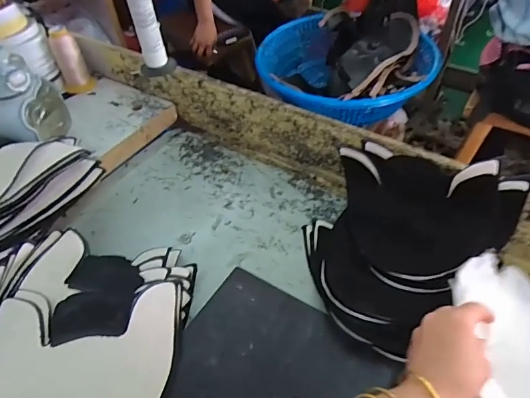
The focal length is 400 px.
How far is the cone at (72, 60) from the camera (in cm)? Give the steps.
Endpoints: (52, 27), (83, 93)
True size ~ 14.0 cm
Size in pixels = sqrt((83 - 52)**2 + (93 - 27)**2) = 73 px
Distance from the camera = focal length * true size / size in pixels = 400 * 14.0 / 73 = 76.7 cm
